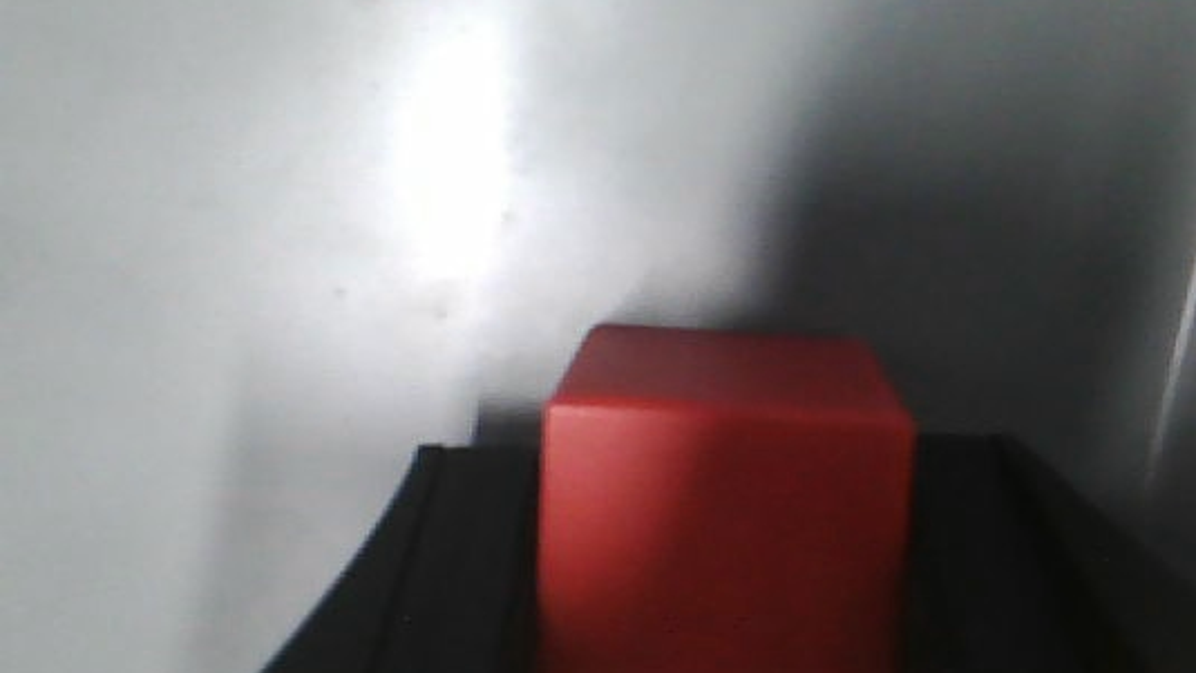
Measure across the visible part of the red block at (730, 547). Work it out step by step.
Actual span ~ 3.4 cm
Endpoints: (540, 537), (901, 557)
Span in the image = sqrt((901 - 540)**2 + (557 - 537)**2) = 362 px
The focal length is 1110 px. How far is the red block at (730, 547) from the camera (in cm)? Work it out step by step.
Distance = focal length * actual span / span in the image = 1110 * 3.4 / 362 = 10.4 cm
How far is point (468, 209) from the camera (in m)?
0.142
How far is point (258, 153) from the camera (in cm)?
14.2
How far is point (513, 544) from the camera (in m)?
0.099
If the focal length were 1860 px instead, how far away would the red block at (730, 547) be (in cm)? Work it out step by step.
Distance = focal length * actual span / span in the image = 1860 * 3.4 / 362 = 17.5 cm
